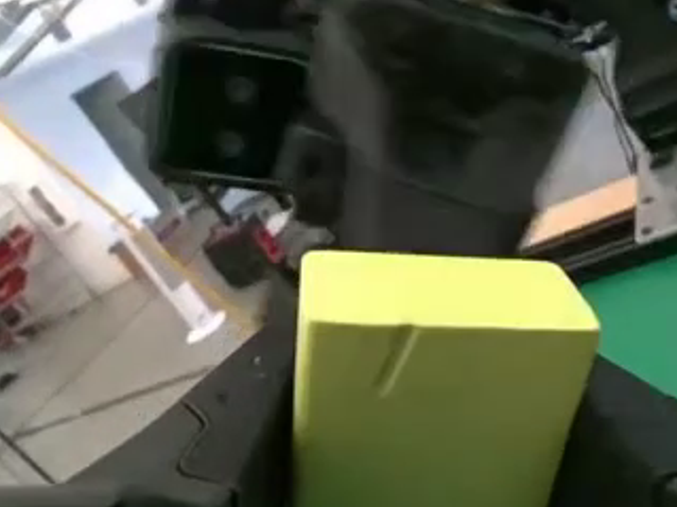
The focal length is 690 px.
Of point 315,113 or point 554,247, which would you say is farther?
point 554,247

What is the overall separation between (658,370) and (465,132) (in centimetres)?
37.7

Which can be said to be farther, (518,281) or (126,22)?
(126,22)

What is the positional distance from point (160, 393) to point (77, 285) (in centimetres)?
149.8

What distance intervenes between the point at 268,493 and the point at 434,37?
0.106 meters

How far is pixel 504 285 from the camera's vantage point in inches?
3.07

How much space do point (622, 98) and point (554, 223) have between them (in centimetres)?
20.0

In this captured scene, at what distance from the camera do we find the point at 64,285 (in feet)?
16.155

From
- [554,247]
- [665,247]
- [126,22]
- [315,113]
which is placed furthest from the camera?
[126,22]

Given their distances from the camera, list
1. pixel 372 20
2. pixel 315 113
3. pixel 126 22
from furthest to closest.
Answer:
1. pixel 126 22
2. pixel 315 113
3. pixel 372 20

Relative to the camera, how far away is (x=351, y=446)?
0.076m

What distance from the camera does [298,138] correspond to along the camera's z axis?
0.202m

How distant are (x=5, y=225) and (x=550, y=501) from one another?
5.220 m

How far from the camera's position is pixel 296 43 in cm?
19.3

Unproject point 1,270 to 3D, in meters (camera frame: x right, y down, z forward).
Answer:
(-2.345, 0.115, 4.744)

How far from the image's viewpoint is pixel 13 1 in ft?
14.849

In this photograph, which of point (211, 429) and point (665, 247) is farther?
point (665, 247)

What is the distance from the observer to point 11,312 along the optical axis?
4.775 meters

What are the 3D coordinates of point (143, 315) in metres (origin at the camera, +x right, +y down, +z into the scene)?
(-1.464, 0.457, 5.161)

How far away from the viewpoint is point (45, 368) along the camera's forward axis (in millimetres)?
4753

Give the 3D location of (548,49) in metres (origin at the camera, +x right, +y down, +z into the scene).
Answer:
(0.044, -0.043, 0.144)

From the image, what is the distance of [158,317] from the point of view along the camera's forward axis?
16.623 feet
